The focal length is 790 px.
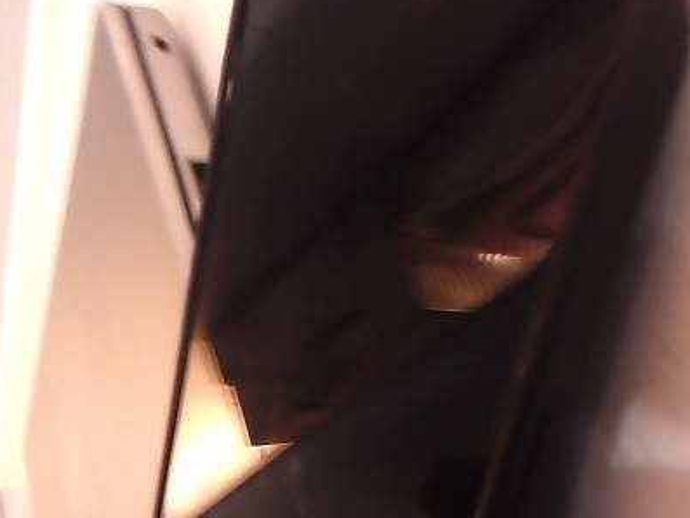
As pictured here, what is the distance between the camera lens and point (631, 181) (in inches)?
2.97

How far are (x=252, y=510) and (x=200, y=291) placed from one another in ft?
0.13

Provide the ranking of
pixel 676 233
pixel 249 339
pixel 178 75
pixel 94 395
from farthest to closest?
pixel 94 395 → pixel 178 75 → pixel 249 339 → pixel 676 233

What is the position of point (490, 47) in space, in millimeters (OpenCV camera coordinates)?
(15, -22, 81)

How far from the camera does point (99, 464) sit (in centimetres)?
22.9

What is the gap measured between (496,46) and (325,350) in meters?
0.05

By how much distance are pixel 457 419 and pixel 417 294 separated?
15 millimetres

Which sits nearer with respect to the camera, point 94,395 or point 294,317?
point 294,317

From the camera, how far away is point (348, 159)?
103mm

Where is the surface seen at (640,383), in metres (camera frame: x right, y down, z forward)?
(0.032, 0.013, 0.084)

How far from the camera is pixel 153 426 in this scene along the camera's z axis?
0.18 m

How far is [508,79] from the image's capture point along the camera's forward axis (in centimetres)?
8.0

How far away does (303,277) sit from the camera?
0.11m

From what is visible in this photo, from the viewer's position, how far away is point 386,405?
0.330 ft

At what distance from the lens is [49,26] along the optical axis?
1.055 ft

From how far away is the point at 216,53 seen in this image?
0.18m

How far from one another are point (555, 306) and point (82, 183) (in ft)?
0.57

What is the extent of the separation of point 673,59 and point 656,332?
28 mm

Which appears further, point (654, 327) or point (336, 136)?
point (336, 136)

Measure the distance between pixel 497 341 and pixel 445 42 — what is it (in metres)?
0.03

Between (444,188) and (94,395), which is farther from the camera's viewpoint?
(94,395)

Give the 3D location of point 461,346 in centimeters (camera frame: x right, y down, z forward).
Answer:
(1.3, 1.0, 8.6)

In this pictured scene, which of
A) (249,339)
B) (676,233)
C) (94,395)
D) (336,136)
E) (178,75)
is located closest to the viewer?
(676,233)
